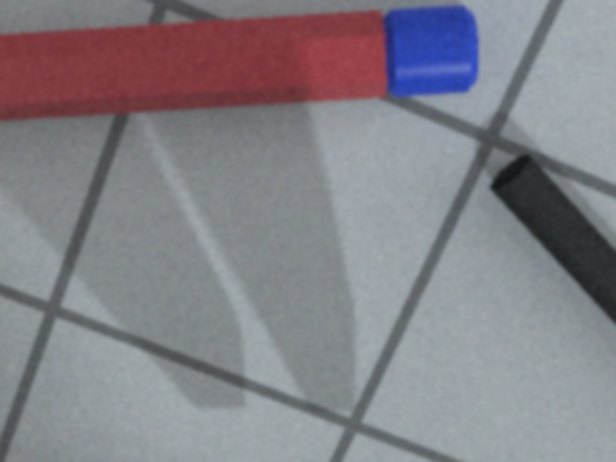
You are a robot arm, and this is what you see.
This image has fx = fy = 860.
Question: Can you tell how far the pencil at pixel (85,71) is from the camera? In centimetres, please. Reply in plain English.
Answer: It's about 9.2 cm away.

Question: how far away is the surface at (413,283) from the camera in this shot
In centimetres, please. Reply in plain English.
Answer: Around 10.7 cm.

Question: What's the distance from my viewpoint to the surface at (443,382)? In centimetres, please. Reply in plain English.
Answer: Its depth is about 11.1 cm.

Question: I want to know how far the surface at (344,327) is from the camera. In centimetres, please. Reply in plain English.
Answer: The camera is 10.9 cm from the surface at (344,327).

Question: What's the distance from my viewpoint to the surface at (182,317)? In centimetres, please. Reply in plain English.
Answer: Estimated at 10.9 cm.

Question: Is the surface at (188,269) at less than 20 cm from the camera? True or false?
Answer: True

